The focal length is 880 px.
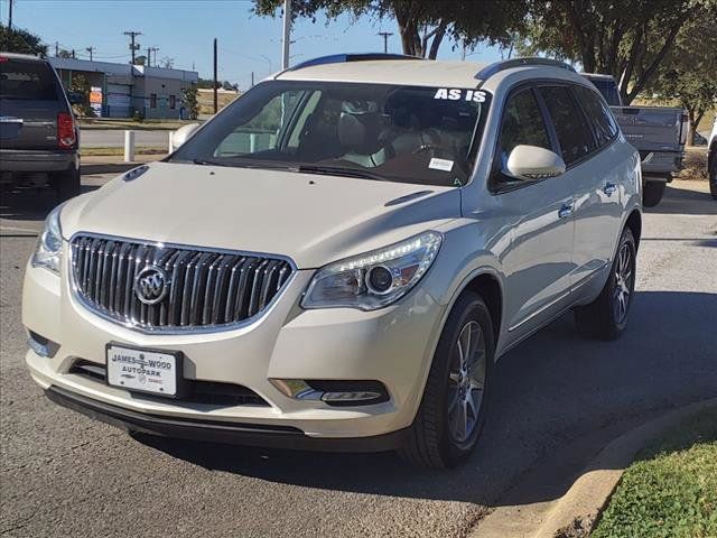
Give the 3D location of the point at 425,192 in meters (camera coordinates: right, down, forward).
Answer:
(0.31, -0.36, 4.13)

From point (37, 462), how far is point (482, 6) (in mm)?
19673

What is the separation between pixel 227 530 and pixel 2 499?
3.30ft

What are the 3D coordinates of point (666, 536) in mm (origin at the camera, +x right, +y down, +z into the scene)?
(1170, 1016, 3355)

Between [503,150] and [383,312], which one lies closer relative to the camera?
[383,312]

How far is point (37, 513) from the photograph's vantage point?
3621 millimetres

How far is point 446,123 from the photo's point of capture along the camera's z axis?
475 cm

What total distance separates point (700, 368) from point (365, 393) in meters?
3.39

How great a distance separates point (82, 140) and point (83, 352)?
99.3ft

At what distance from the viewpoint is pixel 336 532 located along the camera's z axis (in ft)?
11.7

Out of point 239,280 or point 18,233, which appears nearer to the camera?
point 239,280

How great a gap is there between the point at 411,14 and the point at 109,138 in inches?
697

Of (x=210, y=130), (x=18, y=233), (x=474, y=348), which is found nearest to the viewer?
(x=474, y=348)

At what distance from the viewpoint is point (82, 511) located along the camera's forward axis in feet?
12.0

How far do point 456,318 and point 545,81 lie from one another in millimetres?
2354

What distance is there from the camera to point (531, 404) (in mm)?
5207

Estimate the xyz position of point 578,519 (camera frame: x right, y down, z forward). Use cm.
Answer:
(86, 98, 346)

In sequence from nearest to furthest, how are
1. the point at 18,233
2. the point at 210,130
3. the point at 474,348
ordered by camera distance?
the point at 474,348 < the point at 210,130 < the point at 18,233

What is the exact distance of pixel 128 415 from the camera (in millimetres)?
3629

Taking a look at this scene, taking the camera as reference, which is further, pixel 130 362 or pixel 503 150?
pixel 503 150

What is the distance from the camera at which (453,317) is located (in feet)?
12.6

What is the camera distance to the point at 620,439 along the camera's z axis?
14.3 ft

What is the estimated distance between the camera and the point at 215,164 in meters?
4.76
